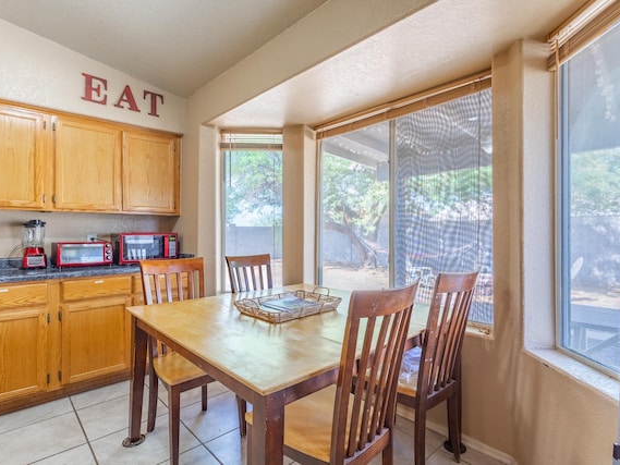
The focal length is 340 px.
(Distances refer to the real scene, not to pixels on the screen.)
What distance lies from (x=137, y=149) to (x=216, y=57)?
111 cm

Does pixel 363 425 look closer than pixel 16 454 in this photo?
Yes

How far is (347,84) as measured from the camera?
2200 mm

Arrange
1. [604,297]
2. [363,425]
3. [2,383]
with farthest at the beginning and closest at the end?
[2,383], [604,297], [363,425]

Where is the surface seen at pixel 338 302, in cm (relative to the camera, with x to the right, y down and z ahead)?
(16, 39, 190)

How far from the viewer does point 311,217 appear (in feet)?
9.96

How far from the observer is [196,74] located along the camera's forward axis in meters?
2.84

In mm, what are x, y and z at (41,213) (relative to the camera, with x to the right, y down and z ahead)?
(-2192, -151, 2812)

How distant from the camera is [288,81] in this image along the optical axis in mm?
2178

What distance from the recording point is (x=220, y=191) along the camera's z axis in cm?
324

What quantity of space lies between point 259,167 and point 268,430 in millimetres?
2557

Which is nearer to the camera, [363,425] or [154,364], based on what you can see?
[363,425]

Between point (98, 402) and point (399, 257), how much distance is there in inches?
92.2

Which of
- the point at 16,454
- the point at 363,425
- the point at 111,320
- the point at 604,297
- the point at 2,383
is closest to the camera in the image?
the point at 363,425

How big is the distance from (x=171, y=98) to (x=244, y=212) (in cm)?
128

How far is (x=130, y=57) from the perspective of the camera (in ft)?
8.74

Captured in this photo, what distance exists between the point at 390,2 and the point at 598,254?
4.77ft

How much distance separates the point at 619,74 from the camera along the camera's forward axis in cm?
134

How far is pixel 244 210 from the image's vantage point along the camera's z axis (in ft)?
10.6

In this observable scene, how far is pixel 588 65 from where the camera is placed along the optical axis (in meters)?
1.49

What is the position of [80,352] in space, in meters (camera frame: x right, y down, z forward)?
(-1.67, 0.87, 2.49)

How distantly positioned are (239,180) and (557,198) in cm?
249

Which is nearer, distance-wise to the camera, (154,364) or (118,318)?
(154,364)
